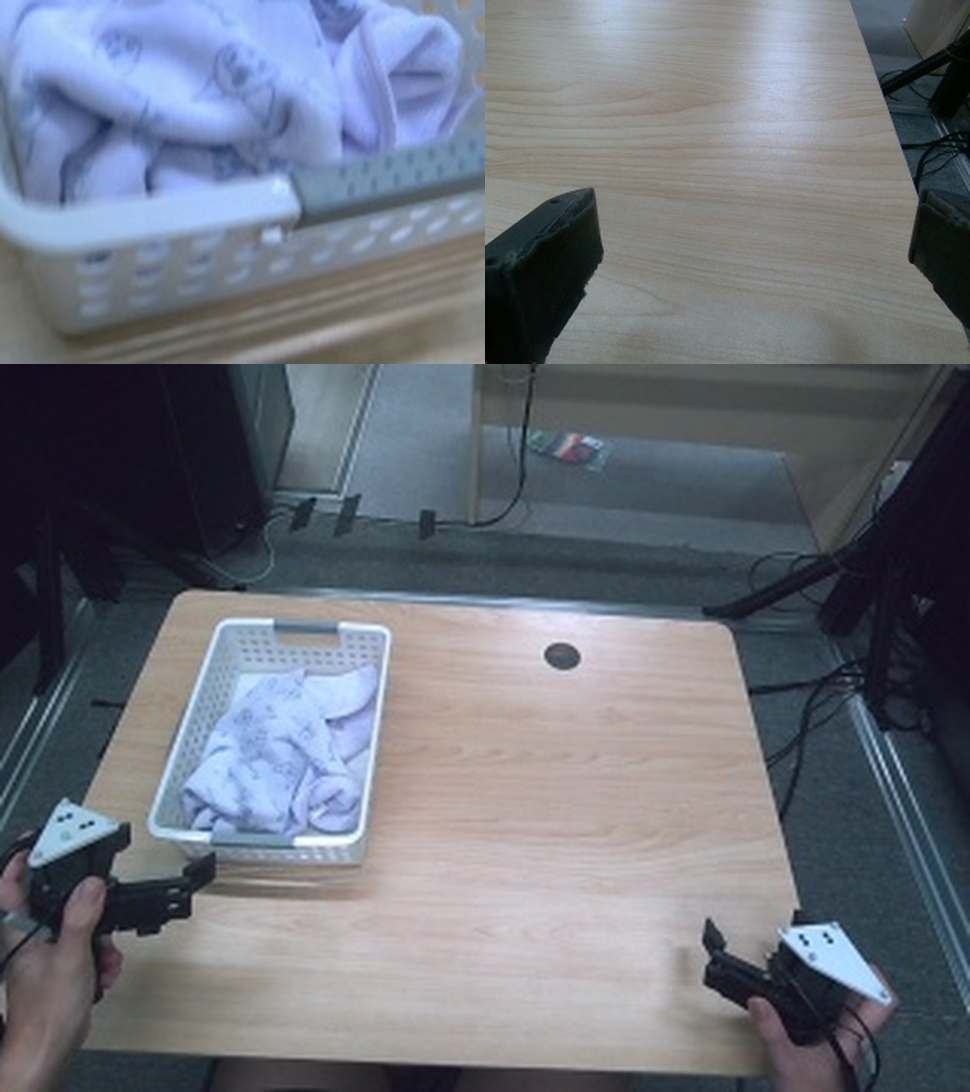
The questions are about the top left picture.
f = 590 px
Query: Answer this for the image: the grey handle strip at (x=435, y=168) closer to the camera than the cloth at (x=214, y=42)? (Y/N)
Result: Y
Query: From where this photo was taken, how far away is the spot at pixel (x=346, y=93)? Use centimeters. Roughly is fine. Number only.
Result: 22
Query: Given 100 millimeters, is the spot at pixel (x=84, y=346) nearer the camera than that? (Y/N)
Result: N
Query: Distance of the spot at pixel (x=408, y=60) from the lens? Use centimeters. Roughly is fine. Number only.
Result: 24
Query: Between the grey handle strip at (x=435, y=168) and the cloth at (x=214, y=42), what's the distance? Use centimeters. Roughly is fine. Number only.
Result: 8
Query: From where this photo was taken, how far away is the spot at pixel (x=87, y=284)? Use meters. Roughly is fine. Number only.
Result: 0.15
